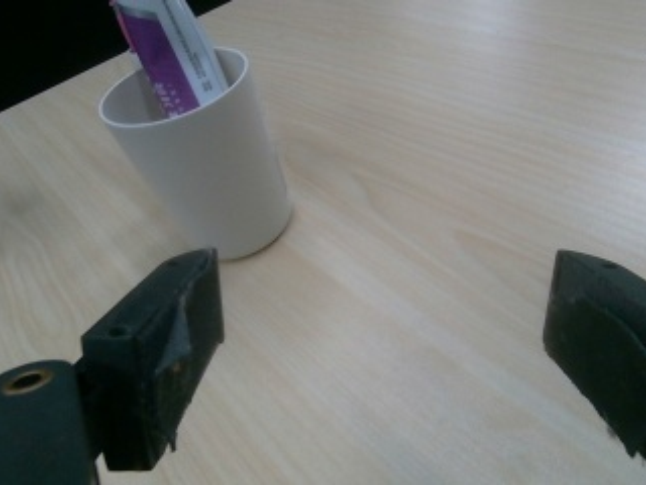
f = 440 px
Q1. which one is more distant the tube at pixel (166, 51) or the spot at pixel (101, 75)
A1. The farther one is the spot at pixel (101, 75).

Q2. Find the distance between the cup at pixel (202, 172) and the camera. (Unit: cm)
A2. Roughly 21.2 centimeters from the viewpoint.

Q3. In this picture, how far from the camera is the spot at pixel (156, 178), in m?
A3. It's roughly 0.217 meters from the lens.

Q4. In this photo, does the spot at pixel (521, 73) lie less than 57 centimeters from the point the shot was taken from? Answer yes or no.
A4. Yes.

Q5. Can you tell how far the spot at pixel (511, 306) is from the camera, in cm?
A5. About 20.2 centimeters from the camera.

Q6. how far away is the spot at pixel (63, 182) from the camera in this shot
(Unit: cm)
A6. The camera is 37.0 centimeters from the spot at pixel (63, 182).

